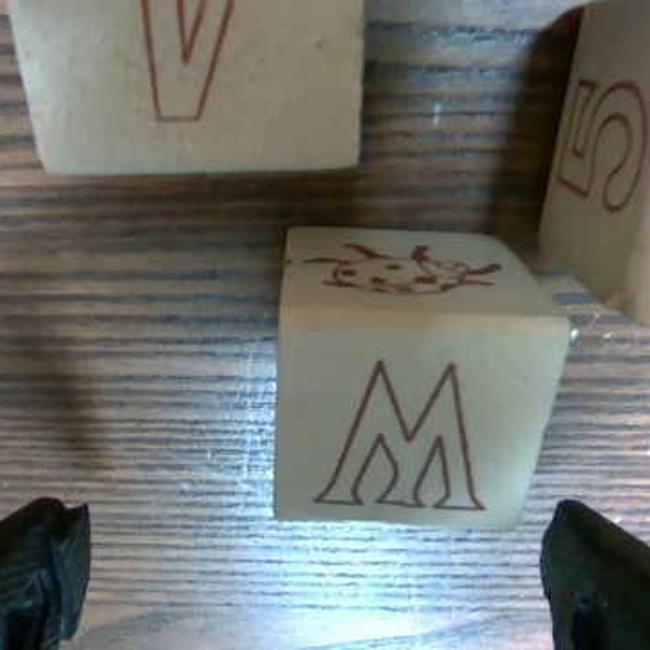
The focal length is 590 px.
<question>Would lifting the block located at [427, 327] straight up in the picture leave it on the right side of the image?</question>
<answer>yes</answer>
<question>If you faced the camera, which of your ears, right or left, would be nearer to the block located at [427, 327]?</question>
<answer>left</answer>
